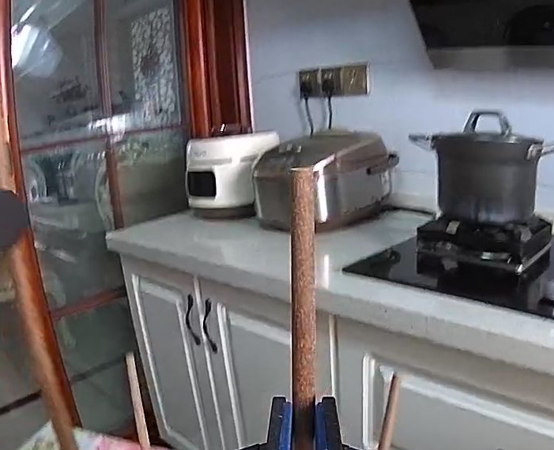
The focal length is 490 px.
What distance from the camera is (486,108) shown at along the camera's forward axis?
1.093m

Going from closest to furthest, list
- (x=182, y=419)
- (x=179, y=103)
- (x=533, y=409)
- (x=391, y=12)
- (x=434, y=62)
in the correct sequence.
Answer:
(x=533, y=409) < (x=434, y=62) < (x=391, y=12) < (x=182, y=419) < (x=179, y=103)

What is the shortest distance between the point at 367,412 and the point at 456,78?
2.724 feet

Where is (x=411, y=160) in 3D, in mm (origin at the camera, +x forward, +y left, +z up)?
(1277, -358, 179)

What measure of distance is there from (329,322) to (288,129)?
0.911 metres

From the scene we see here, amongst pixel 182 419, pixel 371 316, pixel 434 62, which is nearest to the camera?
pixel 371 316

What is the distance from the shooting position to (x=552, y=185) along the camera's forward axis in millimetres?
1011

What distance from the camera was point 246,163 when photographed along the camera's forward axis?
4.197 feet

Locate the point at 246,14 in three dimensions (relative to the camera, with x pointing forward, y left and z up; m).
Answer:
(1.608, 0.113, 0.745)

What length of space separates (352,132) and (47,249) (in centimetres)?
94.3

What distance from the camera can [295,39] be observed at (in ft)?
4.849

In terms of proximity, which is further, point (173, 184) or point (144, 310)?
point (173, 184)

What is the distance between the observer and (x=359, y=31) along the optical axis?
4.284ft

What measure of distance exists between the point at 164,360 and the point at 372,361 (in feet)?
2.415

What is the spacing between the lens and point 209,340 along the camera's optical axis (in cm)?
110.1

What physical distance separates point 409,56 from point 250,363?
87.4 centimetres

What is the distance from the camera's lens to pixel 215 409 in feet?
3.810

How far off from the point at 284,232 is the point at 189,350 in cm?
38.3

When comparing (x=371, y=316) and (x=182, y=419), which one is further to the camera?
(x=182, y=419)

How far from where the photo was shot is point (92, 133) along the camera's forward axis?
1437 mm

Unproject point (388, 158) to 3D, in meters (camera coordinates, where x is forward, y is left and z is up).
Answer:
(1.198, -0.276, 0.171)

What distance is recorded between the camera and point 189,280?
3.596 feet

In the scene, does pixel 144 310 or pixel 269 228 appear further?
pixel 144 310
